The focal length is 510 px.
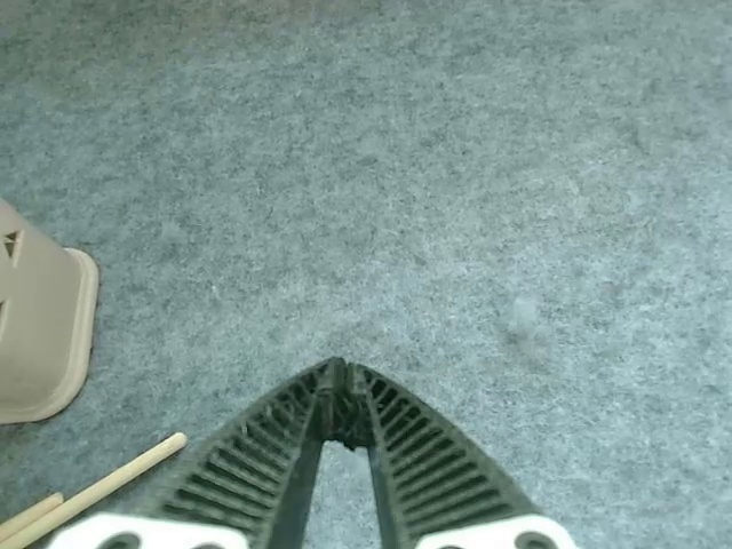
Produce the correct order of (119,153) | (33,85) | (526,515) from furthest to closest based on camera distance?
(33,85) → (119,153) → (526,515)

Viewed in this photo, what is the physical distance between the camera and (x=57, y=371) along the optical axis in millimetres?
189

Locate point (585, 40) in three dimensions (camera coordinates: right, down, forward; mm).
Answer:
(102, -116, 256)

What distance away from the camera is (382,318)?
0.20 metres

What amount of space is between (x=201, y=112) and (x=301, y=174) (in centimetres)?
6.5

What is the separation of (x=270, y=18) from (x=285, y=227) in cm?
13.3

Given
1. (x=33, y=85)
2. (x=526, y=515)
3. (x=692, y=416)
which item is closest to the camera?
(x=526, y=515)

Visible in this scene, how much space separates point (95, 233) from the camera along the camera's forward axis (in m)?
0.23

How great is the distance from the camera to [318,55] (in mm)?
266

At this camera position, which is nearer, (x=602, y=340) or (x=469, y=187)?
(x=602, y=340)

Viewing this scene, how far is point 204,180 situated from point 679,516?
0.23 metres

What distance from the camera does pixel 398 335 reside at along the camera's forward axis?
197 mm

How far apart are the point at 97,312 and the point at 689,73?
28.5 cm

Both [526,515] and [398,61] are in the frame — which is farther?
[398,61]

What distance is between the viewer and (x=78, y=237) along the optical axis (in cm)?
22.8

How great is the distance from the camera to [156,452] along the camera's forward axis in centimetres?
18.1

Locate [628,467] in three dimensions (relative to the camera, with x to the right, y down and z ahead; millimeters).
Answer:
(82, 64, 171)

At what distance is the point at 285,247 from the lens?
21.8cm

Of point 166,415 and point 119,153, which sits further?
point 119,153

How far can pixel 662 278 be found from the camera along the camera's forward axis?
20.0 cm

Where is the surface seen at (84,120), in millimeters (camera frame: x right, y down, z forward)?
(-147, -77, 258)

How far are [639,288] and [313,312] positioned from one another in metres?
0.13
